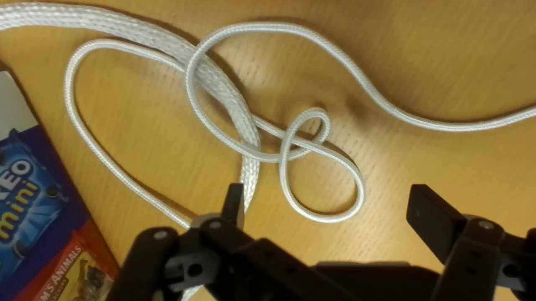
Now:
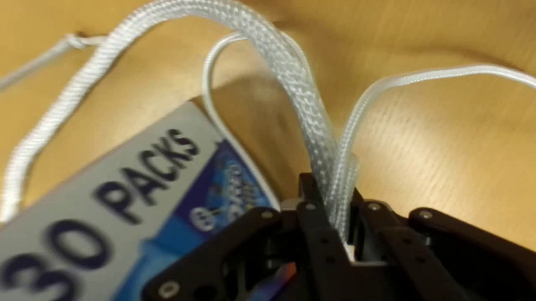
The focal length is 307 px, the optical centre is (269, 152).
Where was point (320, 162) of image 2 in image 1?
moved
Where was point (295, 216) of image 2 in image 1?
on the gripper
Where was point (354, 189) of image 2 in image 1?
on the gripper
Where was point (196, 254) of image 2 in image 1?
on the gripper
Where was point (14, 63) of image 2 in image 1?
out of view
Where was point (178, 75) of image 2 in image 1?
out of view
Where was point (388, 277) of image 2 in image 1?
on the gripper
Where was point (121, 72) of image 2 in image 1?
out of view
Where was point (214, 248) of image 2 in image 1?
on the gripper
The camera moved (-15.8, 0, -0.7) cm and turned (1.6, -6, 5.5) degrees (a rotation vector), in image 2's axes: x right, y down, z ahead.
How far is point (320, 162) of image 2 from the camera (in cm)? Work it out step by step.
Same point in image 1: it moved, so can't triangulate
Estimated depth ≈ 14.7 cm
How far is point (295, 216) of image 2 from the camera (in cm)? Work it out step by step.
Same point in image 1: it moves with the camera, so can't triangulate
Estimated depth ≈ 12.8 cm
